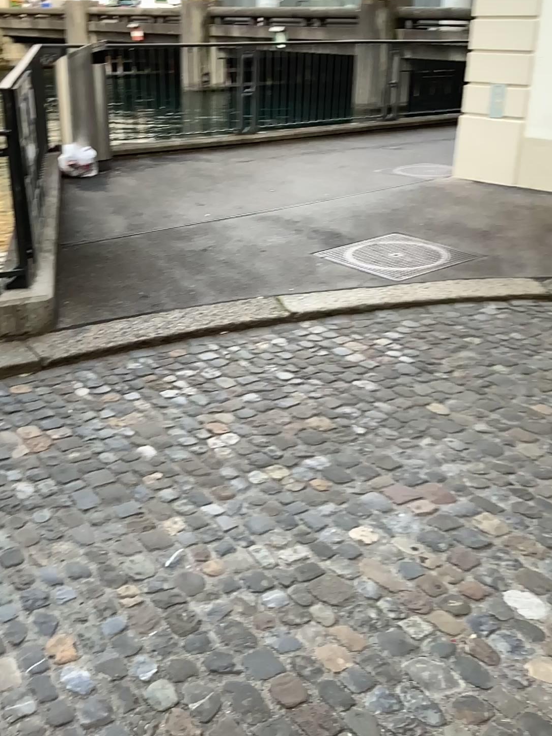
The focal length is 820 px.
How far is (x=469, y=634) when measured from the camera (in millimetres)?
2128

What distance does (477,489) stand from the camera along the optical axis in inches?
111

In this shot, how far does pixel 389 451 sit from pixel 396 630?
1.04 metres

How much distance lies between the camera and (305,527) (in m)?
2.62

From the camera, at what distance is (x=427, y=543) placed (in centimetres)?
253

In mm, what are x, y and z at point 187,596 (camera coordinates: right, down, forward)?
(-252, 647, 2291)

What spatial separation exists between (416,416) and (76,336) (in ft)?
6.13

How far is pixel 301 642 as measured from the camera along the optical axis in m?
2.11

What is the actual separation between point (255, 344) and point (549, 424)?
158cm

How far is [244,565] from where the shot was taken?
243cm

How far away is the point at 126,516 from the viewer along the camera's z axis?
2703 millimetres

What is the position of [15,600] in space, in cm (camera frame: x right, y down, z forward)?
(-74, 66, 228)

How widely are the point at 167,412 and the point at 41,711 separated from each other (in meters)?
1.71

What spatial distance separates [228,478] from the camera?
2932 mm

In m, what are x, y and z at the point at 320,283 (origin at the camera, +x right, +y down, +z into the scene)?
(0.27, -0.52, 5.00)

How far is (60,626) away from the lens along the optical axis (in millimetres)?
2176

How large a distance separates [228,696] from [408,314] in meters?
3.08
